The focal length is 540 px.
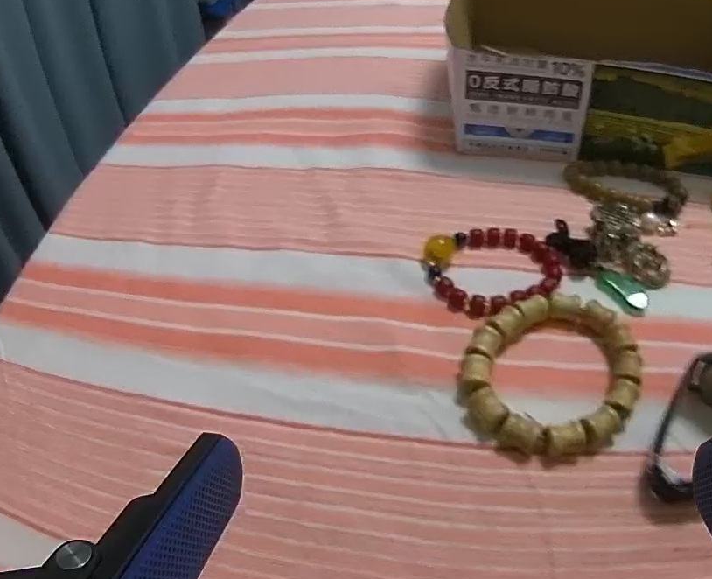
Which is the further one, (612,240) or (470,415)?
(612,240)

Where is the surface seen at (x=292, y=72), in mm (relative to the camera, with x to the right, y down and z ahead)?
(-67, -206, 490)

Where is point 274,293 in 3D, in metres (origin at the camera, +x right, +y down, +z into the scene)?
(-0.045, 0.002, 0.294)

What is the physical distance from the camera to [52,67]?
4.280 feet

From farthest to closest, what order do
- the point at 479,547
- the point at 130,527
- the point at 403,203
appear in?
the point at 403,203 > the point at 479,547 > the point at 130,527

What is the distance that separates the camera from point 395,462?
0.720 feet

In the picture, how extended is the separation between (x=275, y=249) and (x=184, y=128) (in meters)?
0.195

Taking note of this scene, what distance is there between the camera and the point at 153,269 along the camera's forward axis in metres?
0.318

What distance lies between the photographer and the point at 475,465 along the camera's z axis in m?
0.213

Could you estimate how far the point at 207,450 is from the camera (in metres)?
0.105

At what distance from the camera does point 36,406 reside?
256mm

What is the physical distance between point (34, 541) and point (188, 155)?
299 millimetres

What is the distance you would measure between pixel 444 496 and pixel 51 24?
1639 millimetres

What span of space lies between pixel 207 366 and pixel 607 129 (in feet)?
0.955

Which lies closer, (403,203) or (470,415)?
(470,415)

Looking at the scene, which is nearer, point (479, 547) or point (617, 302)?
point (479, 547)

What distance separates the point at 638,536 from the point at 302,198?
10.84 inches

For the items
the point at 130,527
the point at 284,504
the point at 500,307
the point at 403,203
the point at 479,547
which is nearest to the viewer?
the point at 130,527

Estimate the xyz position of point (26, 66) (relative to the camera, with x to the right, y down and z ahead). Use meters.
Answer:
(-0.929, -0.583, 1.181)

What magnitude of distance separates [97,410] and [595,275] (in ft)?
0.904

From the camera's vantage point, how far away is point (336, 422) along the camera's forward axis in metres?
0.235

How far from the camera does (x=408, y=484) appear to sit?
211mm

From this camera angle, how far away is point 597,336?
0.249 meters
